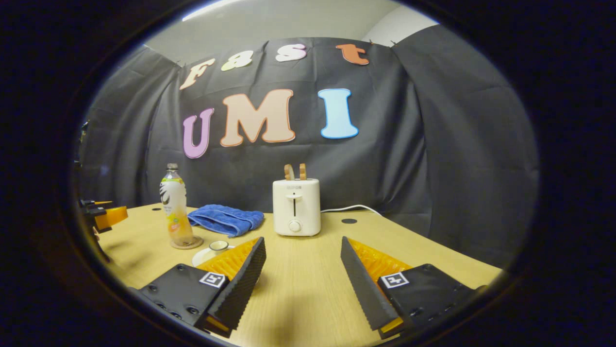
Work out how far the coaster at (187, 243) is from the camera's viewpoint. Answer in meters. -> About 0.276 meters.
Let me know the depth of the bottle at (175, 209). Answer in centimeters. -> The bottle at (175, 209) sits about 26.4 centimeters away.
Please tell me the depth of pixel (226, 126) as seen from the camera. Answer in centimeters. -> That's 76.8 centimeters.
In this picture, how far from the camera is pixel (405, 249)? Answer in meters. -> Maybe 0.286 meters.
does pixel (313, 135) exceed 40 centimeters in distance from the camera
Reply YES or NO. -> YES.
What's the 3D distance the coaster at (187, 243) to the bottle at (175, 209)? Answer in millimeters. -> Just about 110 millimeters.
